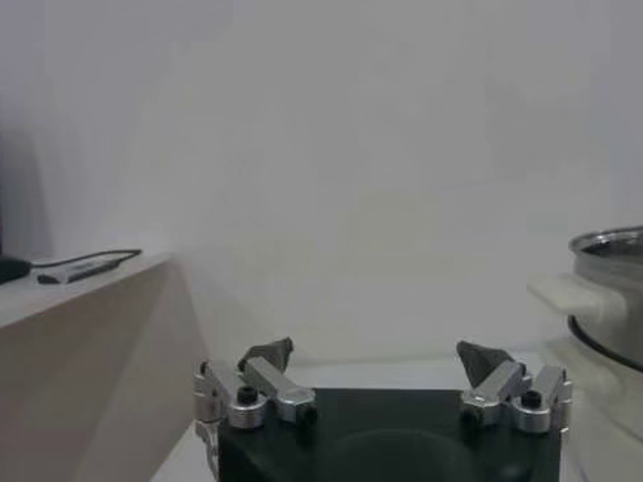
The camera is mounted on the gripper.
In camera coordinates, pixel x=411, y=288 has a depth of 68 centimeters.
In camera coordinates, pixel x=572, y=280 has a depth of 34 centimeters.
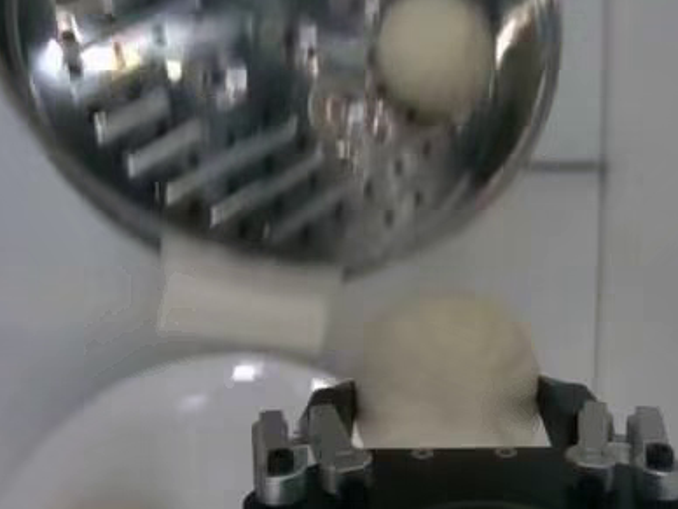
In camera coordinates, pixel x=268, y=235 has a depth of 35 centimeters.
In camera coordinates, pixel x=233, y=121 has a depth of 35 centimeters.
